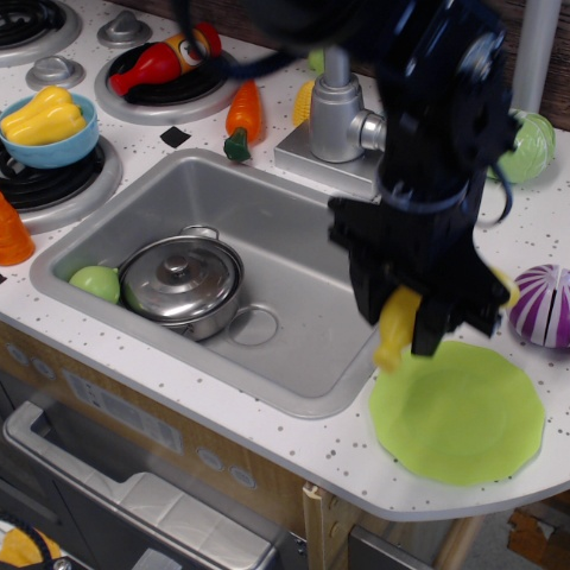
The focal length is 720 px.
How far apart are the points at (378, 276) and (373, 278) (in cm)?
0.5
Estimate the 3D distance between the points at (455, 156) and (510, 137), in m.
0.026
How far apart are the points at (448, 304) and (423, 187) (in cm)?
6.9
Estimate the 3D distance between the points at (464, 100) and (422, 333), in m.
0.144
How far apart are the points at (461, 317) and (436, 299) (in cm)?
1.7
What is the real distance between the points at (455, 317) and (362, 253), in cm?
5.6
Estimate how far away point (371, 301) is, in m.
0.381
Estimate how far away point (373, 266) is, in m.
0.359
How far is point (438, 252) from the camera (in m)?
0.332
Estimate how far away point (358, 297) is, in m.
0.382
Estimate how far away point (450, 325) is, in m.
0.352
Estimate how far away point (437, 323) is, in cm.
34.8
